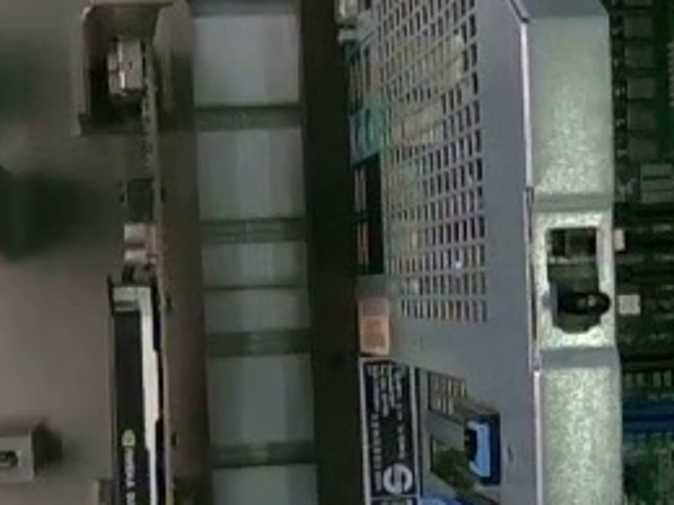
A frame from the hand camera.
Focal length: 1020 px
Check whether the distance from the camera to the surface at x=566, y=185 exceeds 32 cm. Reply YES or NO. NO
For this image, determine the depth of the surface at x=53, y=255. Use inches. 13.5 in
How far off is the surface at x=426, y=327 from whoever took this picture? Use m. 0.275 m
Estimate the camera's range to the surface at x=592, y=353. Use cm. 20.3 cm
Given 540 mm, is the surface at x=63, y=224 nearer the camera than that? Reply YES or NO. YES
